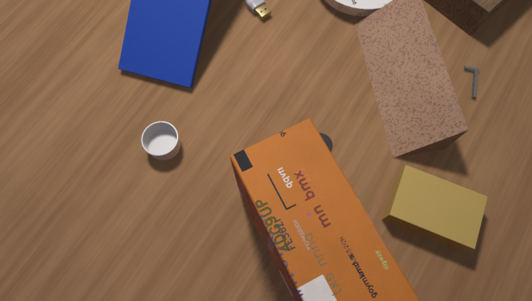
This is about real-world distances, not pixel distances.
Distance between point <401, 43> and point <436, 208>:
16 centimeters
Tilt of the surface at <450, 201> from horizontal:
0 deg
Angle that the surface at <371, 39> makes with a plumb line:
46 deg
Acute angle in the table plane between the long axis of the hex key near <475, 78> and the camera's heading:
14 deg
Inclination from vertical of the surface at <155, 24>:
62 deg
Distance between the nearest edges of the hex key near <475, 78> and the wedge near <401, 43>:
4 centimeters
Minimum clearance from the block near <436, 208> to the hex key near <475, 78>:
10 centimeters
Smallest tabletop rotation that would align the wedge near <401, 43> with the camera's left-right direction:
81 deg
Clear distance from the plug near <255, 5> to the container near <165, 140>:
15 centimeters
